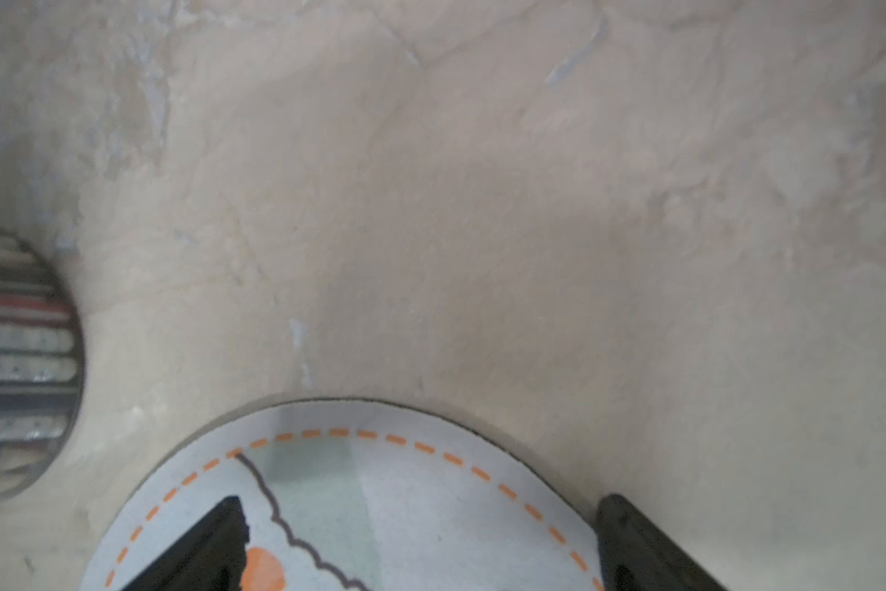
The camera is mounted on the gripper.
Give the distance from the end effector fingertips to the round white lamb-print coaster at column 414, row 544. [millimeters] 8 millimeters
